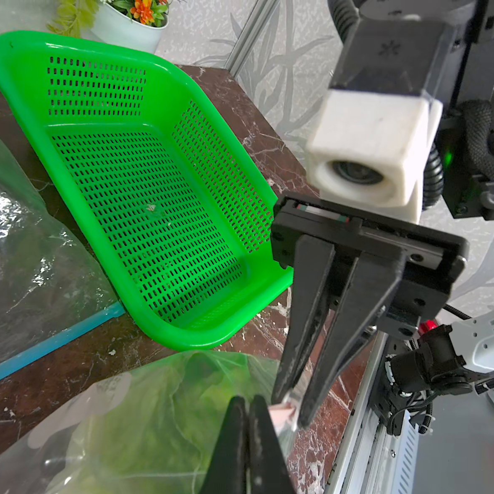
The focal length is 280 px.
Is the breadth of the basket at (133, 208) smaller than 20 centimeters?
No.
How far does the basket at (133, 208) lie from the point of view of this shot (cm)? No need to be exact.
39 centimeters.
